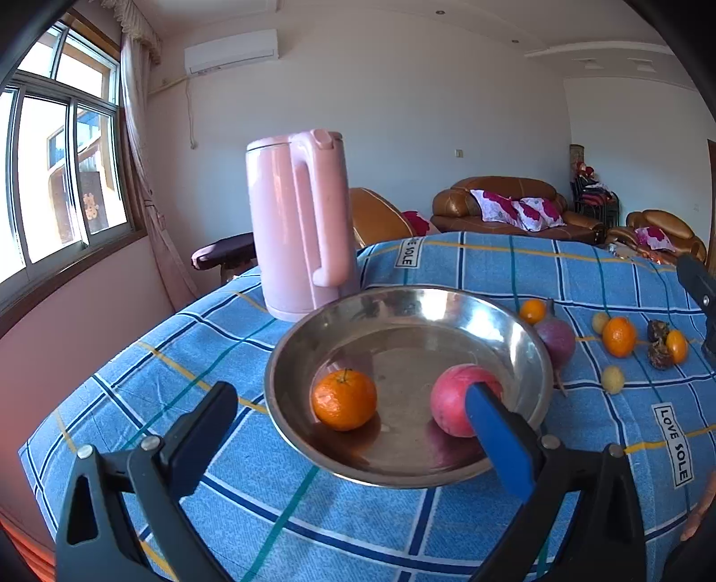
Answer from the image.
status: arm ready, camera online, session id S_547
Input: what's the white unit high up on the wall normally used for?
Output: cooling or heating the room
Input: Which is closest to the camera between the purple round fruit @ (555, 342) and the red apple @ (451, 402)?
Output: The red apple.
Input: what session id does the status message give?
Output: the session id is S_547.
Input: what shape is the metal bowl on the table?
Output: round and shallow
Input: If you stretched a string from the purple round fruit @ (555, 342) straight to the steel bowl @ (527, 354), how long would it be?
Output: 0.029 metres.
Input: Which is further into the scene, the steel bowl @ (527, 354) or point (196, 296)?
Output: Point (196, 296).
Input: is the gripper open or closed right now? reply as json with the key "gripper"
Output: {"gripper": "open"}
